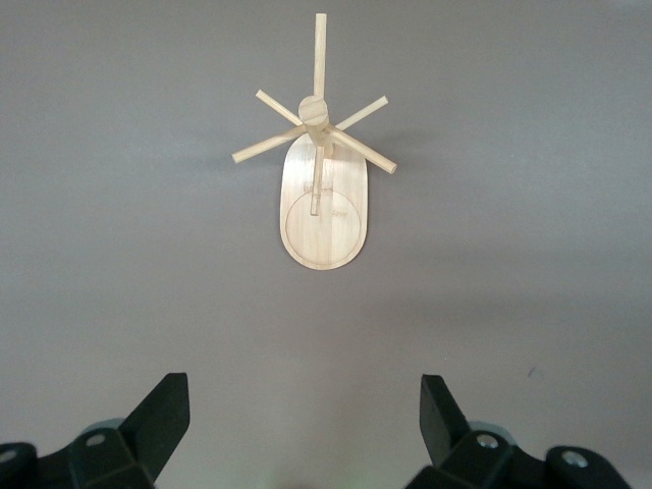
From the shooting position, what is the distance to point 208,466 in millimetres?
696

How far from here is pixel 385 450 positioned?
0.681 metres

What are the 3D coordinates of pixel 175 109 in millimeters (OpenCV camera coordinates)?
(-241, -219, 616)

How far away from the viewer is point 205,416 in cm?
68.3

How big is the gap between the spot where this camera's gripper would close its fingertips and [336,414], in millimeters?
557

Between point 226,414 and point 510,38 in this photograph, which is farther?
point 226,414

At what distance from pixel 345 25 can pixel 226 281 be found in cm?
44.0

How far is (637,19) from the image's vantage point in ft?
1.911

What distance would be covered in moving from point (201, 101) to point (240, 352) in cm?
41.2

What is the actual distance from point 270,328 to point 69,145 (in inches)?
17.21

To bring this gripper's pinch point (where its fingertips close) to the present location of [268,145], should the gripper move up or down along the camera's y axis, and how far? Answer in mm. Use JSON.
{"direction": "up", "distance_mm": 161}

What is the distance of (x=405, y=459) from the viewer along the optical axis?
68.2 cm

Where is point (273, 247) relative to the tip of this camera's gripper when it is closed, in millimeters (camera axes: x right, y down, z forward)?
(-80, -65, 475)

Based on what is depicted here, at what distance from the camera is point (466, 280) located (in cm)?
63.7

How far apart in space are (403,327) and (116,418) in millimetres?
522

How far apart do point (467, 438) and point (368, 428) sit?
2.046 ft

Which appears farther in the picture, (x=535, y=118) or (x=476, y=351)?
(x=476, y=351)

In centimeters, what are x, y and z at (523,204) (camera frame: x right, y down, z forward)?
(30.6, -7.1, 62.0)

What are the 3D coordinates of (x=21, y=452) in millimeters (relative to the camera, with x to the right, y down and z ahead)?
(-76, 51, 98)

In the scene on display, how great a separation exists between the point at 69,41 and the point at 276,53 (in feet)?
1.056

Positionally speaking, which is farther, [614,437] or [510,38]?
[614,437]

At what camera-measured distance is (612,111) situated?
599 mm

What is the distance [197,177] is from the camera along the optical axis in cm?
62.9

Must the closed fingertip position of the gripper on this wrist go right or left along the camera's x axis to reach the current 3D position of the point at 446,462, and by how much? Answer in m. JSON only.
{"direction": "right", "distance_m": 0.038}

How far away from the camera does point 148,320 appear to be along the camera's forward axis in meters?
0.662
